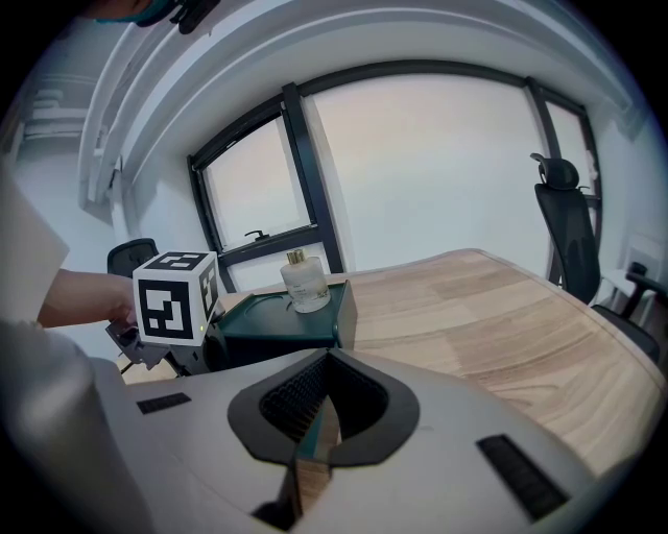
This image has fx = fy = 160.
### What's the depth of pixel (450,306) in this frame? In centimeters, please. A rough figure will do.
25

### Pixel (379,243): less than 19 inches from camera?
No.

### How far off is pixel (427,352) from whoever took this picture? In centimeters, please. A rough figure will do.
18

